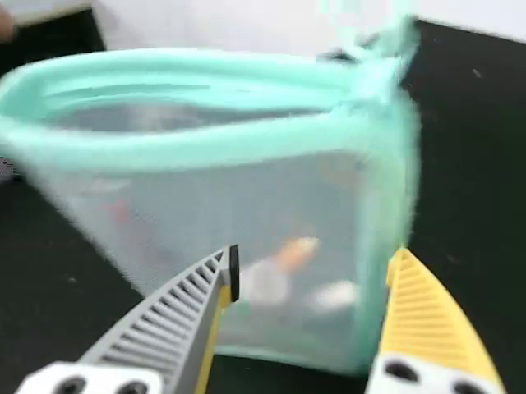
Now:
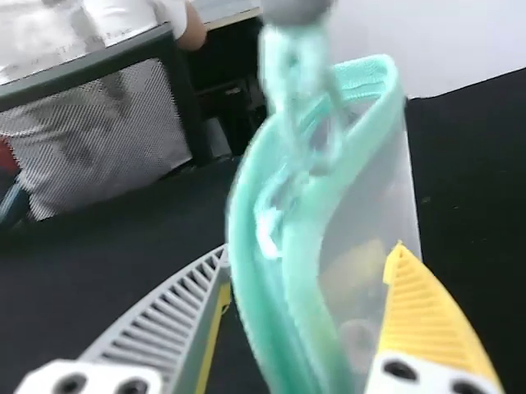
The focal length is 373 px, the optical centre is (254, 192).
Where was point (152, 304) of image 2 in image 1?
on the gripper
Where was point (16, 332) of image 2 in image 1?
out of view
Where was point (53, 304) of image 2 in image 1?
out of view
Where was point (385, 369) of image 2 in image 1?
on the gripper
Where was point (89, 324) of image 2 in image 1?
out of view
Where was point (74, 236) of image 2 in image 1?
out of view
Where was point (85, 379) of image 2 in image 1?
on the gripper
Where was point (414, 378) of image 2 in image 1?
on the gripper
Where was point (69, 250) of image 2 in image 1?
out of view
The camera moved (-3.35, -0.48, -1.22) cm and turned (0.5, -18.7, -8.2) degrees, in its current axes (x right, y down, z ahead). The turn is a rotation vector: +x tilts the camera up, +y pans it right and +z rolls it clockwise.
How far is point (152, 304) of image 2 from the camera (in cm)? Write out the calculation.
Same point in image 1: it moves with the camera, so can't triangulate
Depth by eye ≈ 10.2 cm
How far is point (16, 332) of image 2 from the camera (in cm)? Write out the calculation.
Same point in image 1: out of view, so can't triangulate
Depth by eye ≈ 36.1 cm
